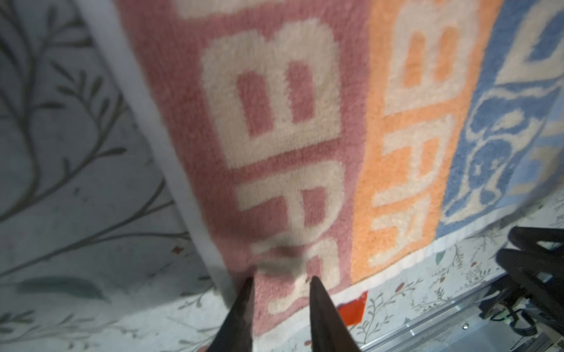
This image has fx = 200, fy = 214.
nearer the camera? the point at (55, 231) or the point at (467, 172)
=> the point at (55, 231)
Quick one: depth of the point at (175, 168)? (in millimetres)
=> 65 millimeters
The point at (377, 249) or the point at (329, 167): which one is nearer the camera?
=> the point at (329, 167)
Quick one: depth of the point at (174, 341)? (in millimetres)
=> 101 millimeters
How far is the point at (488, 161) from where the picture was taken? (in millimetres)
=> 110 millimeters
